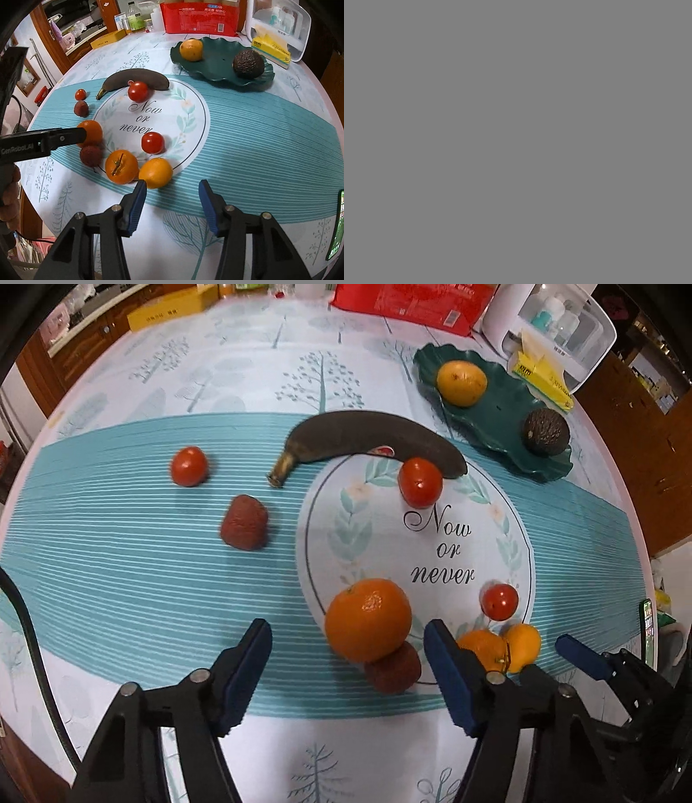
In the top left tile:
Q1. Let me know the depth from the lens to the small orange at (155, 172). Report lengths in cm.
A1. Roughly 12.7cm.

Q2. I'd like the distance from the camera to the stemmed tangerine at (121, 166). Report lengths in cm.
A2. It's 12.9cm away.

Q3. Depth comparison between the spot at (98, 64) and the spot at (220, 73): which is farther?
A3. The spot at (98, 64) is further.

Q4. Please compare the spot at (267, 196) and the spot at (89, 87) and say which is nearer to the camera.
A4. The spot at (267, 196), it seems.

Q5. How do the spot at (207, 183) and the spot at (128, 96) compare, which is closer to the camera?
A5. The spot at (207, 183) is nearer the lens.

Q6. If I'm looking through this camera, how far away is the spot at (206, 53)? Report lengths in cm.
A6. Approximately 25.4cm.

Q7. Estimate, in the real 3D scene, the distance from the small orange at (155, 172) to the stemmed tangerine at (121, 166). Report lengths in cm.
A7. My estimate is 3.7cm.

